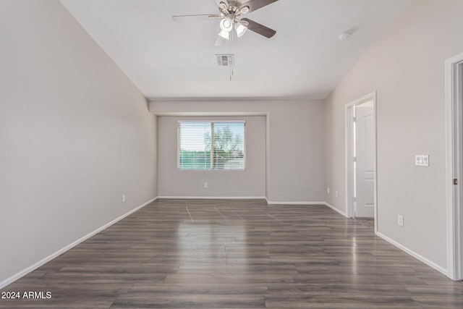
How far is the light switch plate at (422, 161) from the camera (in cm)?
259.2
